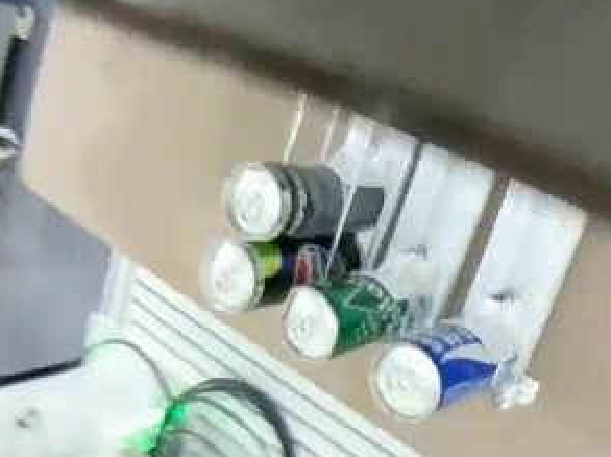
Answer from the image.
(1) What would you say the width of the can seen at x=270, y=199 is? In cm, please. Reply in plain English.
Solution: The real width of the can seen at x=270, y=199 is roughly 5.1 cm.
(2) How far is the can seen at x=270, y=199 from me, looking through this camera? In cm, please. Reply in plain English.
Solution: The photo places the can seen at x=270, y=199 at a depth of 51.0 cm.
